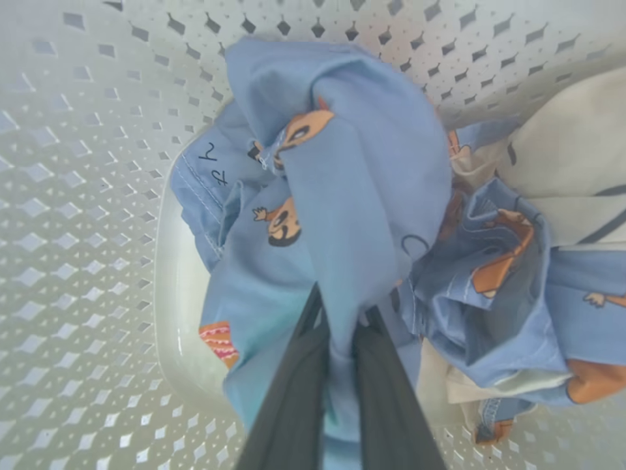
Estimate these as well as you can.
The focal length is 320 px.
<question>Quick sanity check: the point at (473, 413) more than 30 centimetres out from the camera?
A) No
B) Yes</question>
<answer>A</answer>
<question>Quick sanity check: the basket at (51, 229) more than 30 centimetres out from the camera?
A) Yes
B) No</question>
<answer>B</answer>
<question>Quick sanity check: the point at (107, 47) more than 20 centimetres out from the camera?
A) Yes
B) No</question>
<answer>B</answer>
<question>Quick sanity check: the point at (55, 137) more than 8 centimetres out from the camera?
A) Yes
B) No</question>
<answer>A</answer>
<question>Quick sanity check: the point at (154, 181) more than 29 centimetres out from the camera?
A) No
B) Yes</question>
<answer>A</answer>
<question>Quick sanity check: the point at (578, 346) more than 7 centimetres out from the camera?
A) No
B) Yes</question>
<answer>B</answer>
